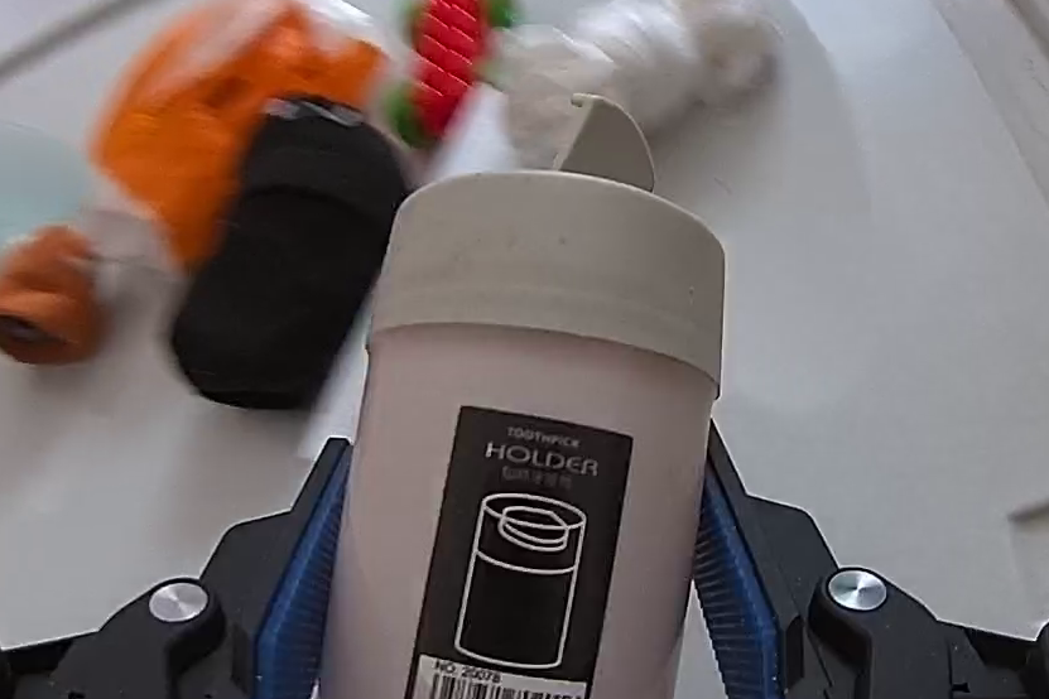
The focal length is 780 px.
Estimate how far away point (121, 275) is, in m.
0.265
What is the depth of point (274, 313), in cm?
19.6
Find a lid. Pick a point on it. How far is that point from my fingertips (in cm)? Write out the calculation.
Where the fingertips would meet: pixel (527, 478), depth ≈ 12.9 cm
Lid: pixel (572, 254), depth ≈ 9.3 cm
Forward = object depth − fingertip depth = 9.3 − 12.9 = -3.6 cm
Right of the fingertips ≈ 0.5 cm
Down from the fingertips ≈ -3.8 cm
Straight-line distance = √(forward² + right² + down²) = √((-3.6)² + 0.5² + (-3.8)²) = 5.3 cm
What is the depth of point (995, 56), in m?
0.200
